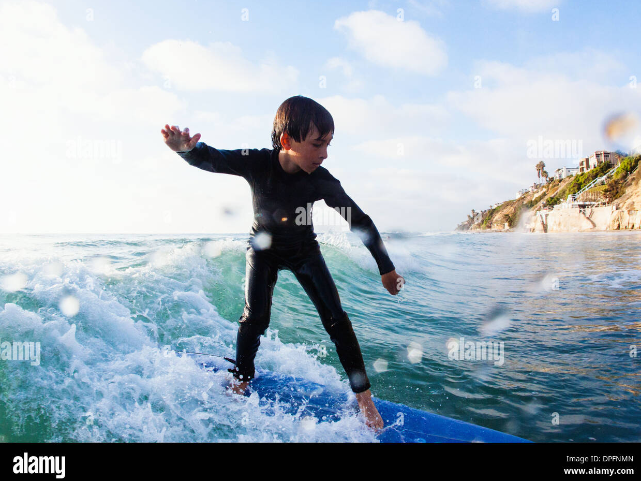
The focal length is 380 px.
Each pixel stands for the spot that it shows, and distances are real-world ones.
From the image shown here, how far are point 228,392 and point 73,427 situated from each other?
39.5 inches

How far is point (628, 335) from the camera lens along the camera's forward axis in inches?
196

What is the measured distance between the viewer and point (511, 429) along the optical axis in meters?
3.03

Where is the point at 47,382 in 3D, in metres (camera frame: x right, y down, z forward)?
(-1.91, 0.99, 2.69)

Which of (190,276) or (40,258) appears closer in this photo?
(40,258)

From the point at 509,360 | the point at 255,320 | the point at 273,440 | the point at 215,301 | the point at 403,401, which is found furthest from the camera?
the point at 215,301

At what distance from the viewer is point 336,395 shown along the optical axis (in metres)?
3.10

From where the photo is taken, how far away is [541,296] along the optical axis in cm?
797

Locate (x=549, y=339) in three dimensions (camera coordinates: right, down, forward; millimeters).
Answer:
(3136, 1355, 5208)

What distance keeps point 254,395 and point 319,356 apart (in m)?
2.12

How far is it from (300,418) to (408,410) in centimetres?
89

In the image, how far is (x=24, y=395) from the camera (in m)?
2.60

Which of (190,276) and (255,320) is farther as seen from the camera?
(190,276)

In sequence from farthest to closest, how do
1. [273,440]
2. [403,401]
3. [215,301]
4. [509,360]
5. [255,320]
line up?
[215,301] > [509,360] > [403,401] > [255,320] > [273,440]

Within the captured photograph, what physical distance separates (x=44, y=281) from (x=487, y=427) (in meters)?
4.47

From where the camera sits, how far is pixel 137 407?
256cm

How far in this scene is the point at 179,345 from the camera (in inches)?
168

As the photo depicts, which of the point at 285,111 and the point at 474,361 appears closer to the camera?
the point at 285,111

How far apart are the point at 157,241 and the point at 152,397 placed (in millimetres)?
11645

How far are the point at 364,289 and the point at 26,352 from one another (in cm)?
742

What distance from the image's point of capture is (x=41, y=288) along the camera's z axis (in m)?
3.87

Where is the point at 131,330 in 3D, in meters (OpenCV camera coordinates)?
(-1.87, 0.88, 3.78)

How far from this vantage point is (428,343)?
5520mm
